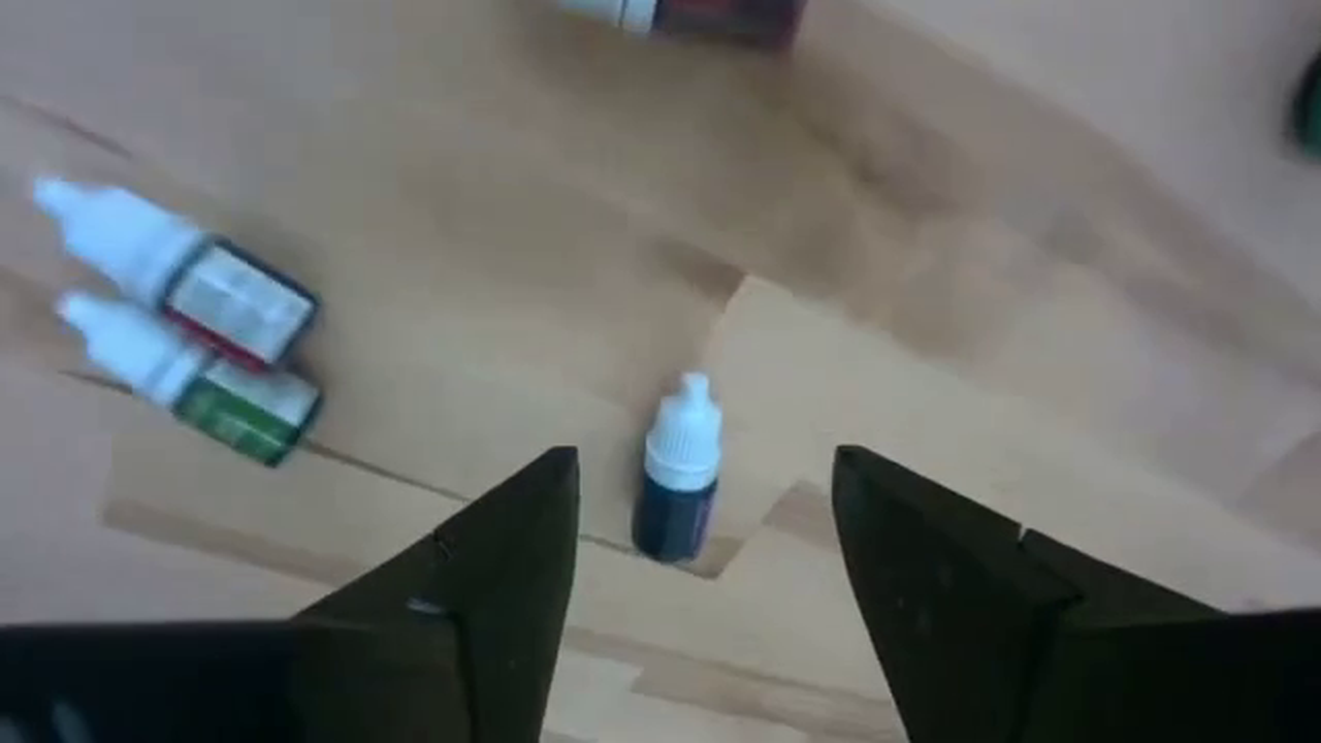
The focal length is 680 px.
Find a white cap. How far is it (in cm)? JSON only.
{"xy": [682, 463], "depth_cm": 15.9}
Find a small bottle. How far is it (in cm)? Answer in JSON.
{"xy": [250, 409], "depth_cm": 13.7}
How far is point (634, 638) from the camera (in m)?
0.206
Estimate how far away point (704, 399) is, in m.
0.159
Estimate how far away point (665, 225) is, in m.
0.140
